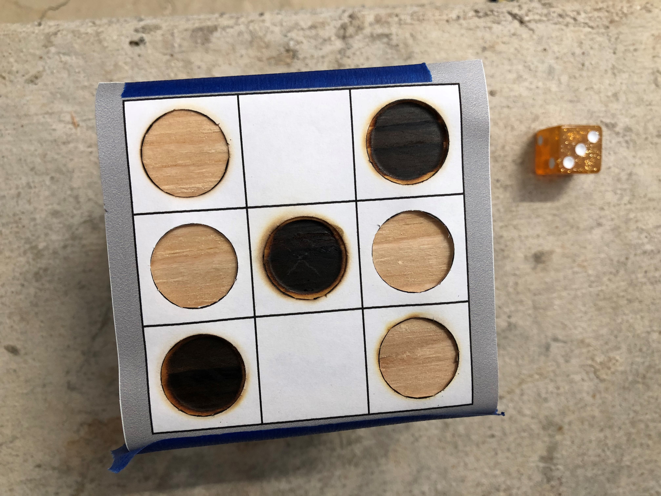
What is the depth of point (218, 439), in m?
0.145
